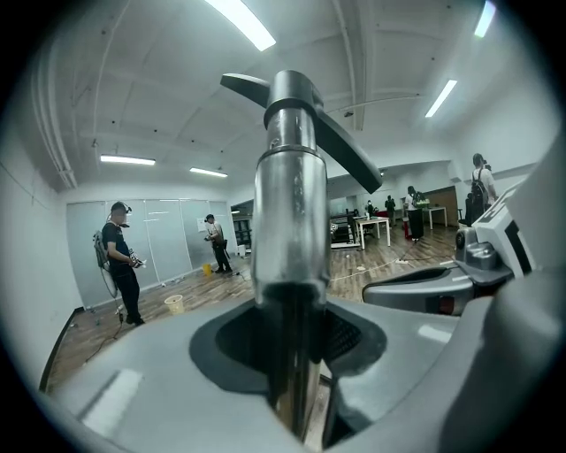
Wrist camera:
Operator: Is the camera more than 140 cm away from the point at (342,268)?
A) No
B) Yes
Robot: B
Operator: From the camera, how far is the point at (195,226)?
A) 1160 cm
B) 226 cm
C) 673 cm
D) 390 cm
Robot: D
Operator: Next, the distance between the point at (342,268) and the point at (195,226).
A) 441 cm
B) 670 cm
Robot: A
Operator: which of the point at (346,128) and the point at (221,292) does the camera see from farther away
A) the point at (221,292)
B) the point at (346,128)
Robot: B
Operator: depth of the point at (218,146)
A) 232 cm
B) 354 cm
Robot: B
Operator: Need to know how much deeper the point at (210,189) is than the point at (163,189).
A) 41 cm
B) 155 cm
C) 80 cm
D) 21 cm
Robot: B
